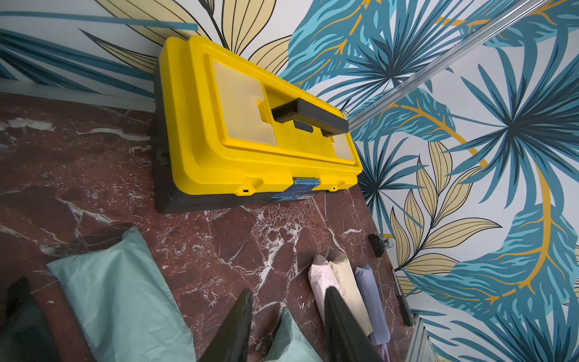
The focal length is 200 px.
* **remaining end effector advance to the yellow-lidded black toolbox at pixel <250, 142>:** 150 millimeters.
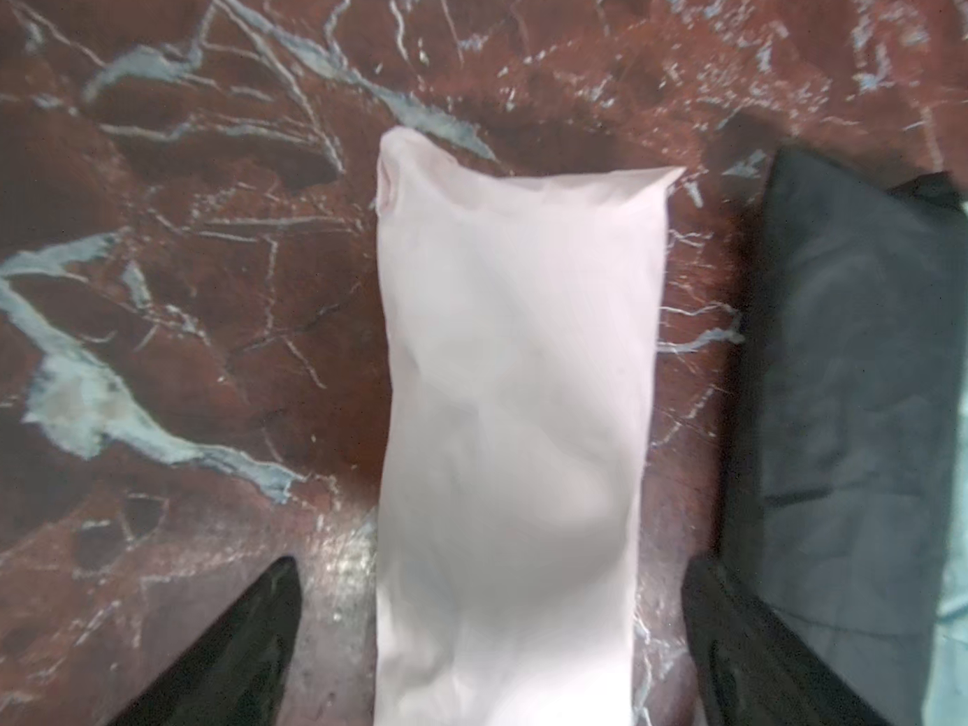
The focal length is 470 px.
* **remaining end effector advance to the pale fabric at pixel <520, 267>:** 30 millimeters.
